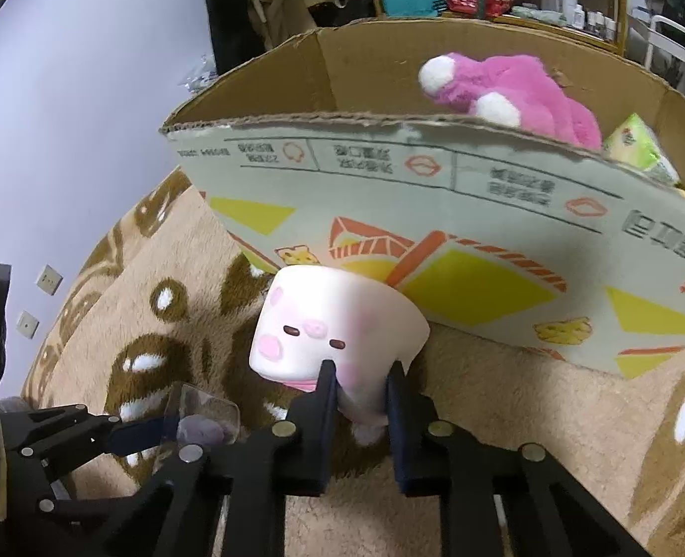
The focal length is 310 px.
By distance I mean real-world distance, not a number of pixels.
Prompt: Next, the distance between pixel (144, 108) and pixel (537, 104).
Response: Approximately 46.4 in.

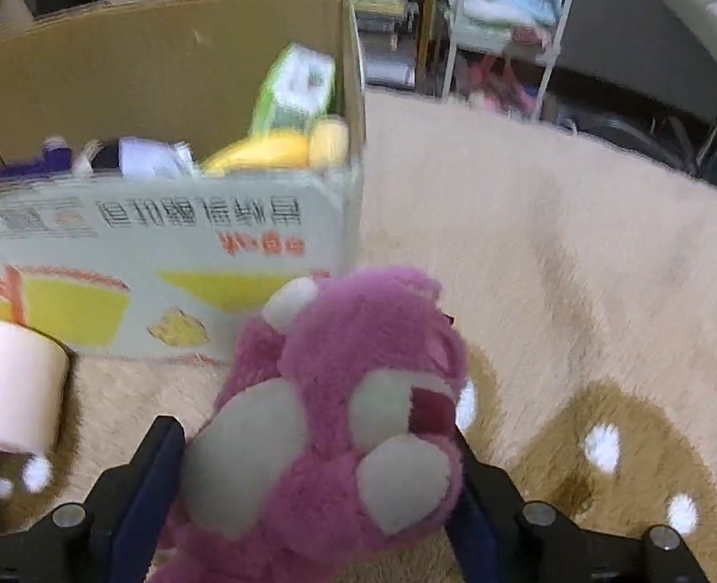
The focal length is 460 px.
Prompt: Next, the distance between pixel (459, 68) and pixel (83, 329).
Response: Approximately 37.1 in.

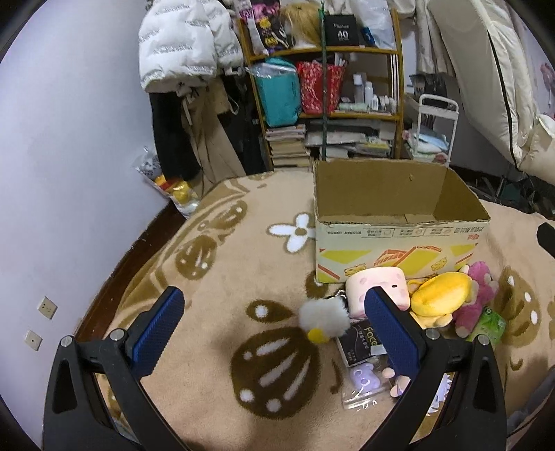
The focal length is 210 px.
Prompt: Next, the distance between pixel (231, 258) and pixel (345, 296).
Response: Approximately 7.4 in.

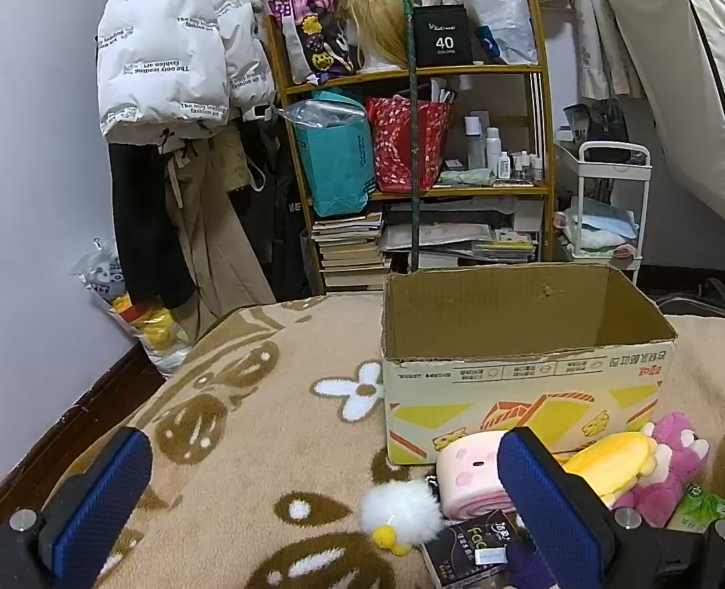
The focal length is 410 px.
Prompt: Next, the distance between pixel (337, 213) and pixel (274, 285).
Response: Approximately 13.2 in.

